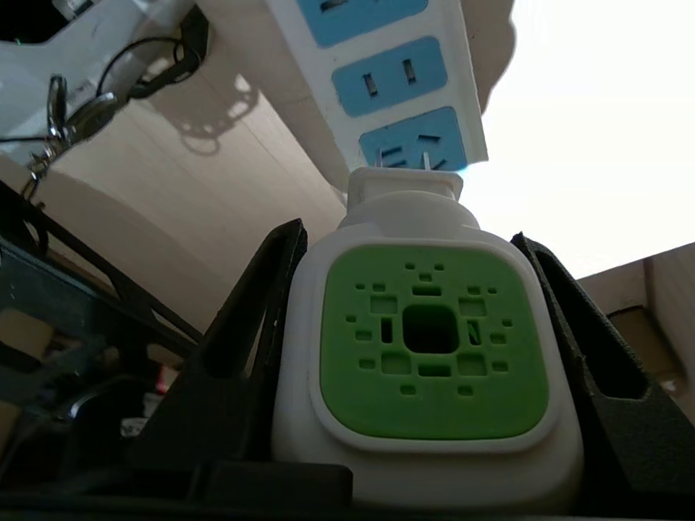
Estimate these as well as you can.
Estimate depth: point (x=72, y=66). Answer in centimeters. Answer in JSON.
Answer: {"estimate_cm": 67.8}
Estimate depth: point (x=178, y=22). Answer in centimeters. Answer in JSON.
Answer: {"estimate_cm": 67.1}
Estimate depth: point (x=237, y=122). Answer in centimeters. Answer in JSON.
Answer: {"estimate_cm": 102.9}
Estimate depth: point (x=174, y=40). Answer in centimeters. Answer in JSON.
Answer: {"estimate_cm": 68.9}
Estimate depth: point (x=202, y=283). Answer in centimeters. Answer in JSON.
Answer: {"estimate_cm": 142.8}
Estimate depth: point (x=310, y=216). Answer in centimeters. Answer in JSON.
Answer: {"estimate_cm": 123.1}
